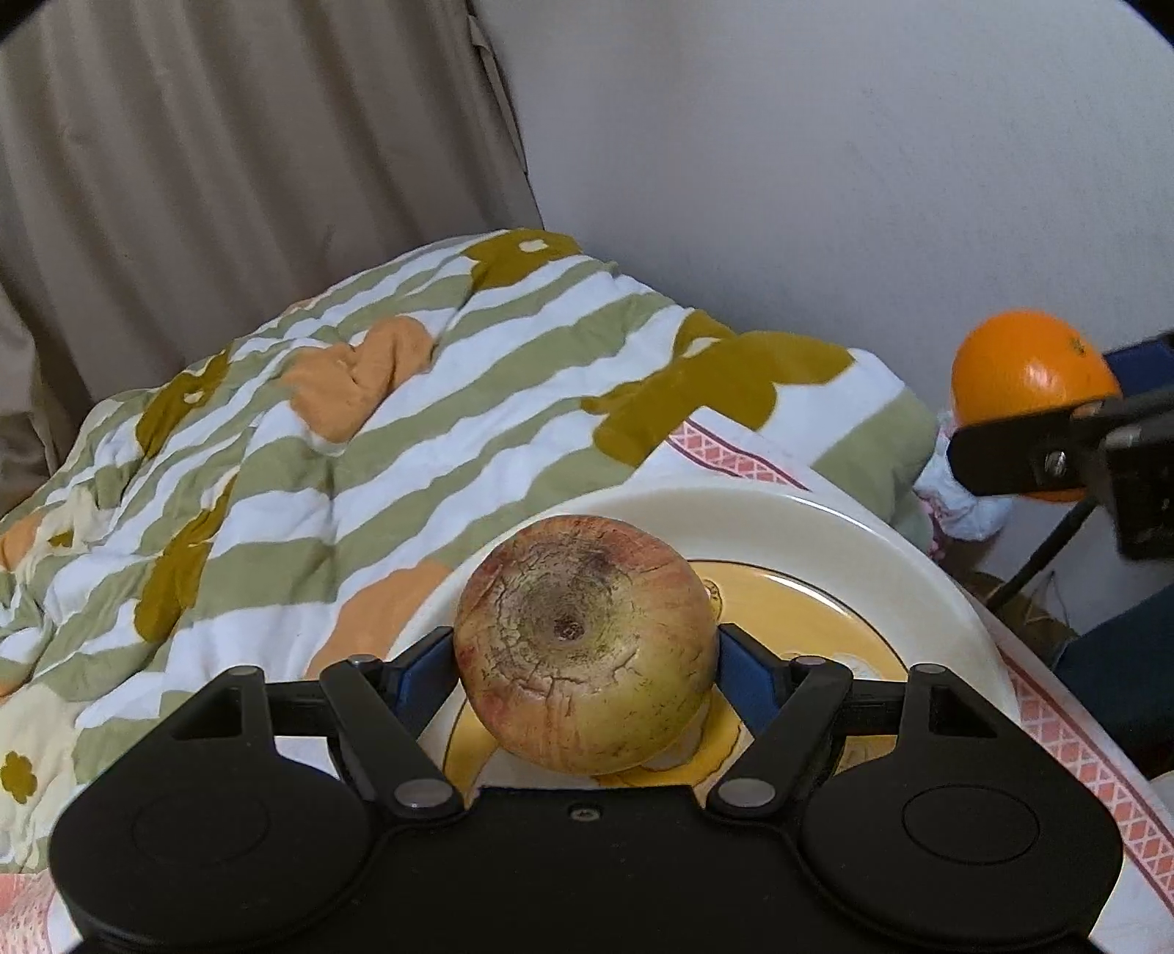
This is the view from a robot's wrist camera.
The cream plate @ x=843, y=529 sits 6.8 inches from the camera.
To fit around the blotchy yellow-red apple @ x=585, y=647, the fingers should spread 2.5 inches.
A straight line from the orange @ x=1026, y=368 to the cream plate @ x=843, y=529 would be 3.5 inches long.
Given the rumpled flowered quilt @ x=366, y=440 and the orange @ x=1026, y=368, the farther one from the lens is the rumpled flowered quilt.
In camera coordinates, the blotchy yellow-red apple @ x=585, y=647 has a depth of 4.7 inches.
